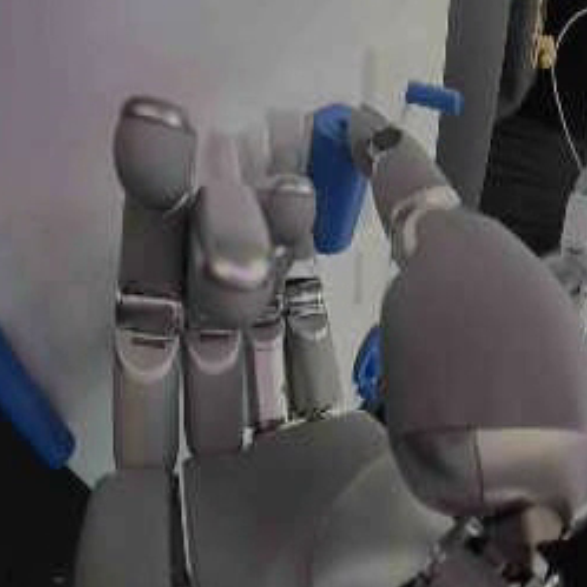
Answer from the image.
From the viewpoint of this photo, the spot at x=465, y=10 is 0.28 m away.
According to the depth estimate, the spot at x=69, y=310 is 0.11 m from the camera.
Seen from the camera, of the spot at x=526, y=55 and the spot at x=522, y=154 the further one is the spot at x=522, y=154.
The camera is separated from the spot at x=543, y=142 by 1.89 m.
